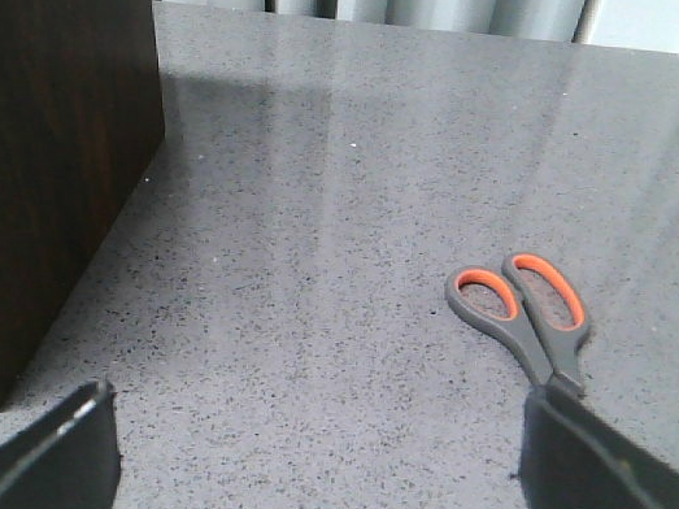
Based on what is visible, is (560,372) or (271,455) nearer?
(271,455)

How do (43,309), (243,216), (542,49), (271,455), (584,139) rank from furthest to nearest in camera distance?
(542,49) → (584,139) → (243,216) → (43,309) → (271,455)

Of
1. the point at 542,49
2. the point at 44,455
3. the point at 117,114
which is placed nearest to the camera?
the point at 44,455

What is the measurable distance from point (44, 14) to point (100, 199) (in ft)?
0.386

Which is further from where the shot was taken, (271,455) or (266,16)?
(266,16)

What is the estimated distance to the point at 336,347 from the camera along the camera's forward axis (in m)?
0.346

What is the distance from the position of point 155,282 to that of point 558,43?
1.690 ft

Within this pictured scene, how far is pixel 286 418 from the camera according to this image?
0.310m

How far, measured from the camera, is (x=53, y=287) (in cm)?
33.1

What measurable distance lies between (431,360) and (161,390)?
0.465 ft

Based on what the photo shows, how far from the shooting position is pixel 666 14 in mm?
657

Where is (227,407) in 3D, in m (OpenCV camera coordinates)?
(-0.055, 0.075, 0.312)

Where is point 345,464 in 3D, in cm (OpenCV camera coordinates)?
(0.3, 9.7, 29.5)

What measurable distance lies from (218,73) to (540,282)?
0.342 m

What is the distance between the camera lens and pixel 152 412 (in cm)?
30.6

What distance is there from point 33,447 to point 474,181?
0.422 metres

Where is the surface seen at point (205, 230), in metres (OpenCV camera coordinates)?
(-0.086, -0.015, 0.407)

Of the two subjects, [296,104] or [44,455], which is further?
[296,104]

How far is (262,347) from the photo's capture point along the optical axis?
341 millimetres

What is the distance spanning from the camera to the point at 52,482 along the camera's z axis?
3.46 inches

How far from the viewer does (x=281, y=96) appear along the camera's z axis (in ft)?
1.798

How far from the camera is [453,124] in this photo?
538 millimetres

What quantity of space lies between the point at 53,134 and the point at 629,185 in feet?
1.318
